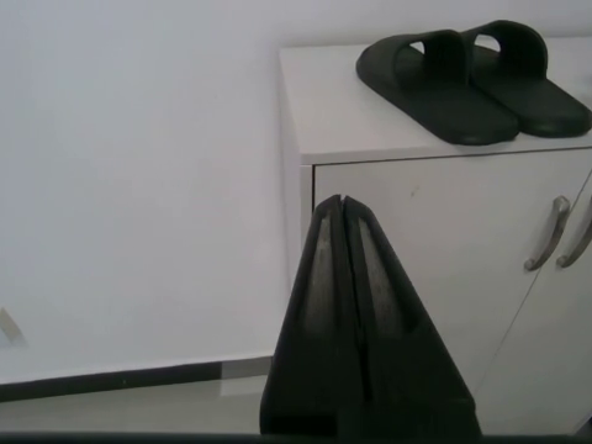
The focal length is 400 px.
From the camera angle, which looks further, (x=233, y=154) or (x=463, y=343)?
(x=233, y=154)

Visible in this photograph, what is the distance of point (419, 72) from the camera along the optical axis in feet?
0.89

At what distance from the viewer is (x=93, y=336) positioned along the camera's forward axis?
1.970 feet

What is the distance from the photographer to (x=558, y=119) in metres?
0.22

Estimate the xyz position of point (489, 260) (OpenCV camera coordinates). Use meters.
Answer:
(0.137, 0.027, 0.283)

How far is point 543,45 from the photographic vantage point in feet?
0.90

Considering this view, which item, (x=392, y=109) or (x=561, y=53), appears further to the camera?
(x=561, y=53)

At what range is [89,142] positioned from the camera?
42.0cm

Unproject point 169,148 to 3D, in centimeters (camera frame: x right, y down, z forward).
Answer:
(-13.3, -7.7, 43.3)

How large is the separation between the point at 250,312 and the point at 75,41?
401 millimetres

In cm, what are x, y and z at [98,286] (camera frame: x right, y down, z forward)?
(-26.1, 8.5, 54.0)

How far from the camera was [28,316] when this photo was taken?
0.56 metres

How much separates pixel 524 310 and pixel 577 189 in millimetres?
124

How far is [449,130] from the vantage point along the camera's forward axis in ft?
0.70

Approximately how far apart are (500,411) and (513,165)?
365mm

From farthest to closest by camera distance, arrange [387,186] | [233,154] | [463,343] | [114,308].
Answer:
[114,308] → [233,154] → [463,343] → [387,186]

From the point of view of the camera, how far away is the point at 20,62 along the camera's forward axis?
14.60 inches

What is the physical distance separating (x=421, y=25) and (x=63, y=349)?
2.110ft

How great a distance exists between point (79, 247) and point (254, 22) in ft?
1.10

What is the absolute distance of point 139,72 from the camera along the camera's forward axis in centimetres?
38.5

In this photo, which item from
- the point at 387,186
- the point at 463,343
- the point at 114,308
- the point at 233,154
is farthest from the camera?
the point at 114,308

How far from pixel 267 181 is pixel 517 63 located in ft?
0.89
